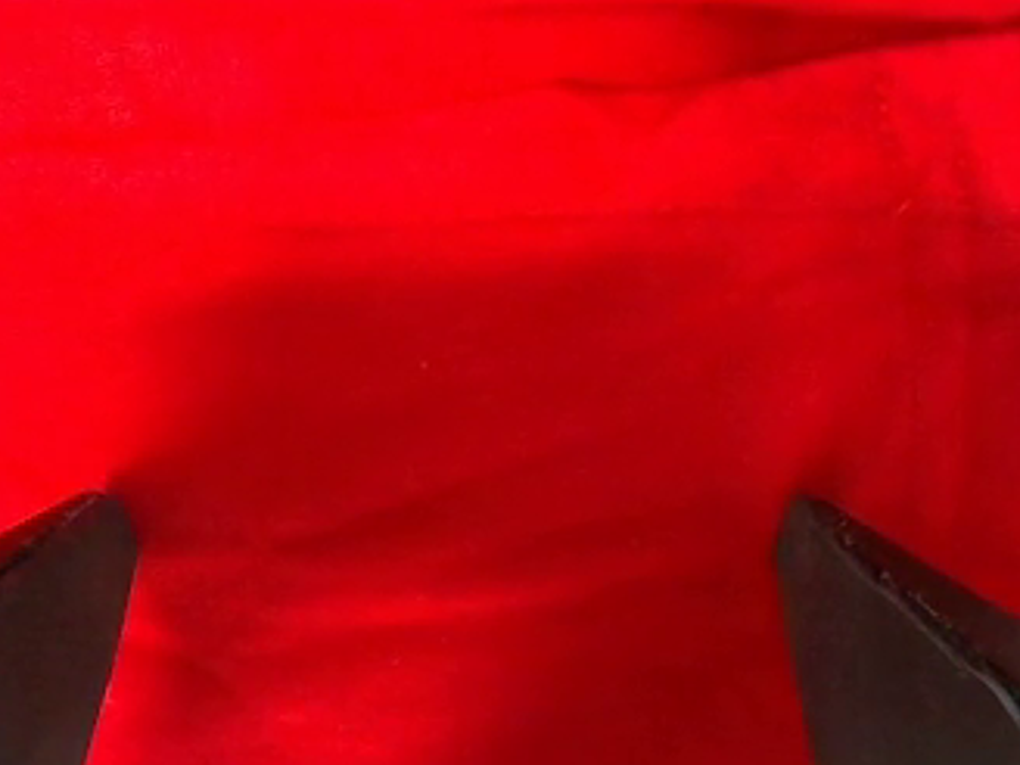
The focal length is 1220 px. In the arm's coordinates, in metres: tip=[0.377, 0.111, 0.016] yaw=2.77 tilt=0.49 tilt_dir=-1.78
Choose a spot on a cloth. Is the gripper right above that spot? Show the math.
Cloth: pixel (443, 97)
Where the gripper would land: (457, 512)
Offset right in the image: about -0.001 m
Offset up in the image: about 0.051 m
Image right, in the arm's axes = (cos(yaw), sin(yaw)) = (cos(2.77), sin(2.77)) = (-0.932, 0.363)
Image up, in the arm's axes = (-sin(yaw), cos(yaw)) = (-0.363, -0.932)
Move = offset right * image right + offset up * image up = -0.001 * (-0.932, 0.363) + 0.051 * (-0.363, -0.932) = (-0.018, -0.048) m
Goal = tip + move = (0.377, 0.111) + (-0.018, -0.048) = (0.359, 0.063) m
Distance to move = sqrt((-0.018)^2 + (-0.048)^2) = 0.051 m
Lined up (within 0.02 m)? 0.051 >= 0.02, so no
